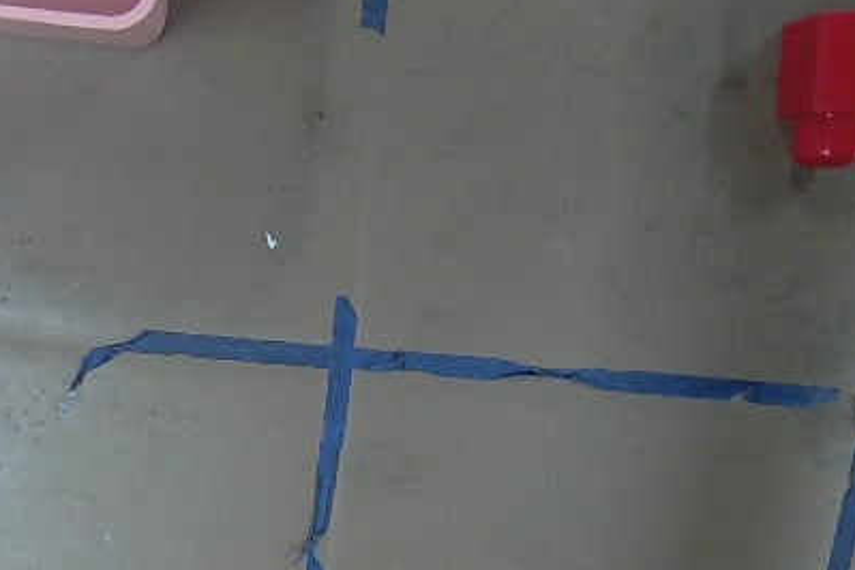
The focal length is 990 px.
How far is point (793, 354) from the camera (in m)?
0.435
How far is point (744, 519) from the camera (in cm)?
45.2
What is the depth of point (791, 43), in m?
0.398
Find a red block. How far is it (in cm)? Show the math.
Pixel: (836, 78)
Endpoints: (838, 11), (838, 166)
Apparent size = 166 - 11 = 155 px
Physical size ≈ 5.8 cm
Depth = focal length · physical size / apparent size = 990 · 5.8 / 155 = 37.0 cm
